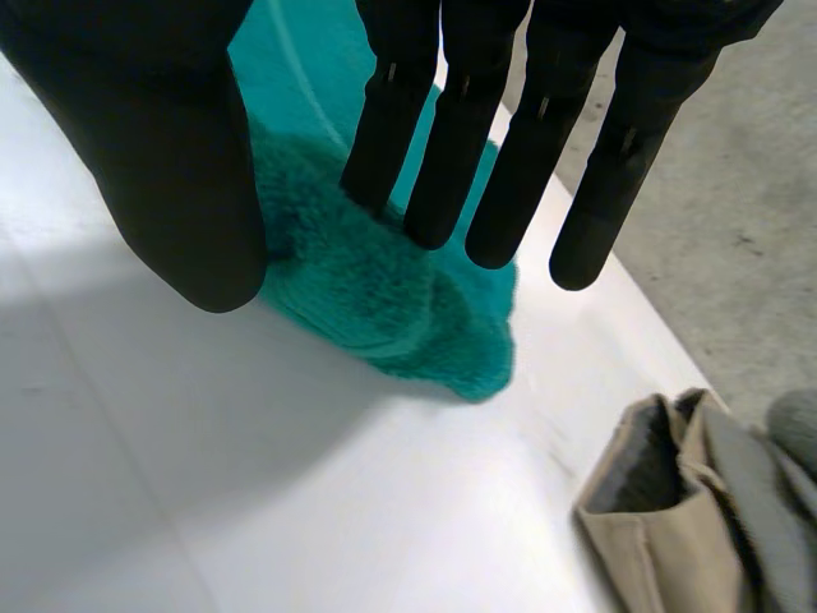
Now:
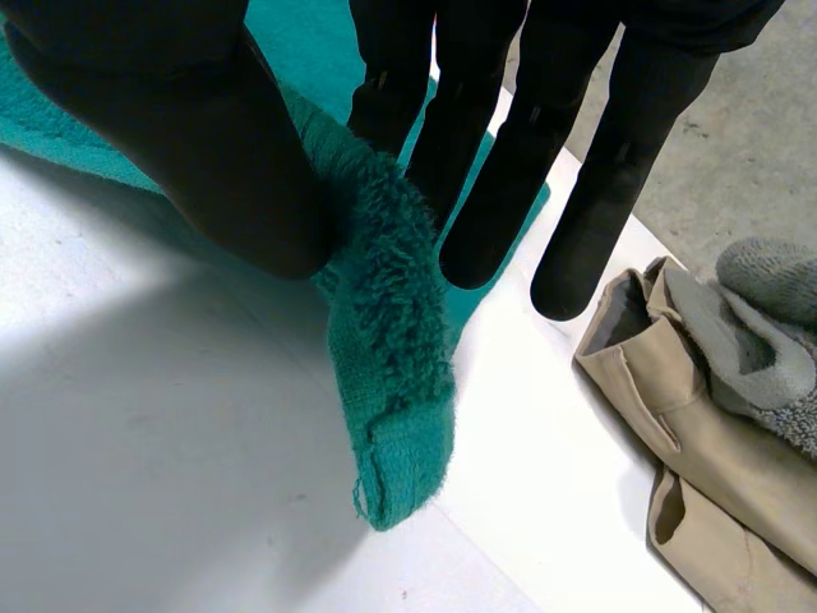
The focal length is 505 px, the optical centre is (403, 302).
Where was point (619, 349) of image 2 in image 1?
[639, 522]
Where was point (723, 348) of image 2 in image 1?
[784, 552]
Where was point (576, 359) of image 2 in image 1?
[577, 512]
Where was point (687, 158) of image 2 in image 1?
[734, 274]
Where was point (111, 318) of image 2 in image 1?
out of view
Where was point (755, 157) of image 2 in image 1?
[812, 287]
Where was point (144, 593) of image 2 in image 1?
out of view
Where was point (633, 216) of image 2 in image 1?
[665, 325]
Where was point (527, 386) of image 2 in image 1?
[506, 549]
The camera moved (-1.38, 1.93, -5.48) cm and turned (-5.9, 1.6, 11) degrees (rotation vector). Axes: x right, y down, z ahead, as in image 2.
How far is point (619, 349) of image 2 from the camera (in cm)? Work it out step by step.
Match in image 1: (639, 522)
Lens distortion: small
With the camera's turn undone = (639, 522) rotated by (5.9, -1.6, -11) degrees = (645, 416)
Parallax in y = 416 − 349 = 67 px
Pixels from centre = 416 − 302 = 114 px
Depth = (focal length × move down − pixels from centre × move ahead) / parallax = (505 × 1.93 − 114 × (-5.48)) / 67 = (974.65 − (-624.72)) / 67 = 1599.37 / 67 = 23.9 cm
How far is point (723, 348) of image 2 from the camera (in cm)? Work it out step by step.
Match in image 1: (784, 552)
Lens distortion: small
With the camera's turn undone = (784, 552) rotated by (5.9, -1.6, -11) degrees = (782, 416)
Parallax in y = 416 − 348 = 68 px
Pixels from centre = 416 − 302 = 114 px
Depth = (focal length × move down − pixels from centre × move ahead) / parallax = (505 × 1.93 − 114 × (-5.48)) / 68 = (974.65 − (-624.72)) / 68 = 1599.37 / 68 = 23.5 cm
